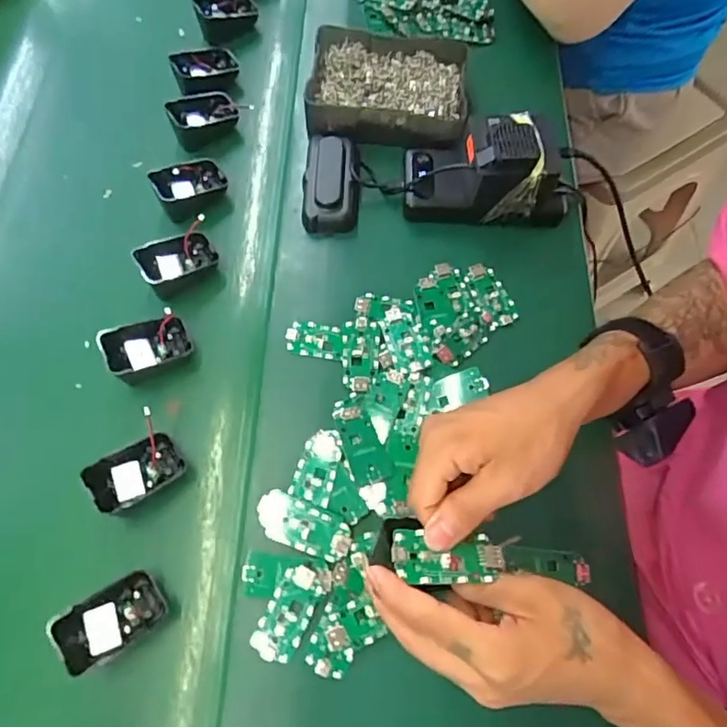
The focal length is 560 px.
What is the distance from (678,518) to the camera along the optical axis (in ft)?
1.46

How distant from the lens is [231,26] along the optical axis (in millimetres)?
640

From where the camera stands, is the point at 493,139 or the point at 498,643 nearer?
the point at 498,643

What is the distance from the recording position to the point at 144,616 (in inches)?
15.73

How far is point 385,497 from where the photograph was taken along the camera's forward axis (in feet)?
1.42

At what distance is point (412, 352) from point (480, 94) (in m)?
0.34

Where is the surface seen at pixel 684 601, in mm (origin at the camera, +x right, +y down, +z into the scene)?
(250, 185, 436)

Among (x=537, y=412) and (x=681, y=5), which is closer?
(x=537, y=412)

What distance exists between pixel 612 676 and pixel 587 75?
2.272ft

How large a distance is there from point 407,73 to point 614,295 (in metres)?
0.84

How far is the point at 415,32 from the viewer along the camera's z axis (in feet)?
2.13

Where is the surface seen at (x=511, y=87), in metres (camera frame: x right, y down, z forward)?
(0.167, -0.310, 0.629)

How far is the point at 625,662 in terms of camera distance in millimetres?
300

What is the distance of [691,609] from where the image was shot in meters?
0.43

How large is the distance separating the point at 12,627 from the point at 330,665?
2.455 ft

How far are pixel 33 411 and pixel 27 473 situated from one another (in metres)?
0.10

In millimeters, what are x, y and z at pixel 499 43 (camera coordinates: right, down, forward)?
(161, -378, 662)

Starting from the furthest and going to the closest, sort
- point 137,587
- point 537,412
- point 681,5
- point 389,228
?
point 681,5, point 389,228, point 137,587, point 537,412

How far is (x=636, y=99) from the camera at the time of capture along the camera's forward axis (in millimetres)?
741

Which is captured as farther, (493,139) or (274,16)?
(274,16)

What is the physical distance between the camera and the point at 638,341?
1.235 ft

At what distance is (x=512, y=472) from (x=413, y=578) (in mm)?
82

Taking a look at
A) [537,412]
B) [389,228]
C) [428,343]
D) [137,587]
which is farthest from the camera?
[389,228]
